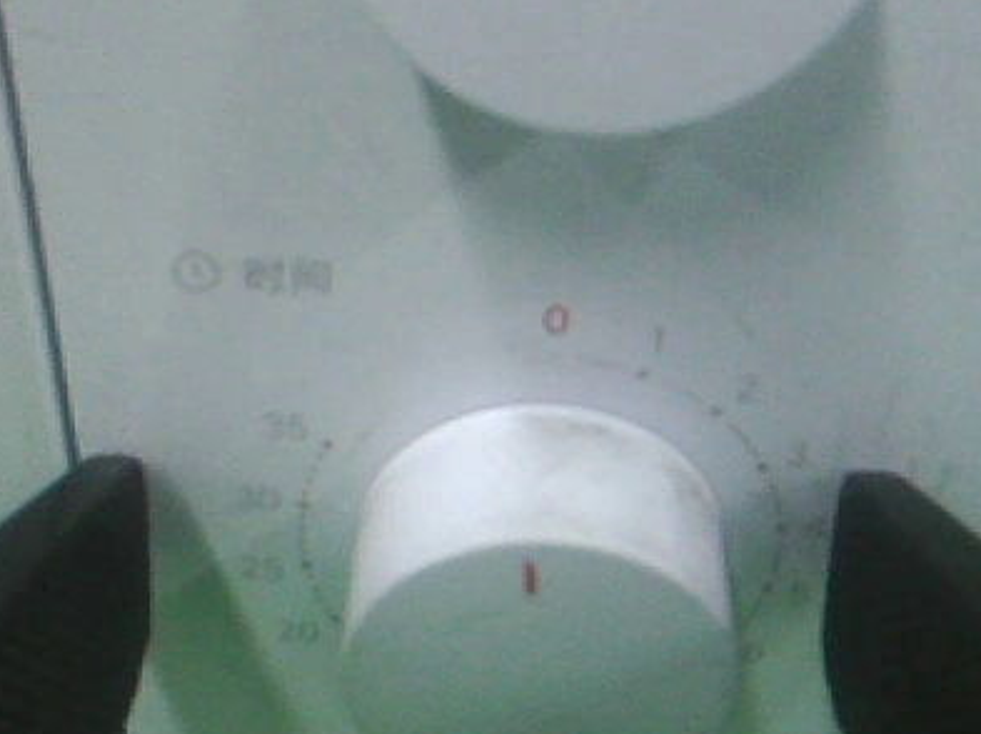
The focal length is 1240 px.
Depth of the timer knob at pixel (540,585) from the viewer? 10.5 cm
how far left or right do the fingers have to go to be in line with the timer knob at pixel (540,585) Right by 0.3 cm
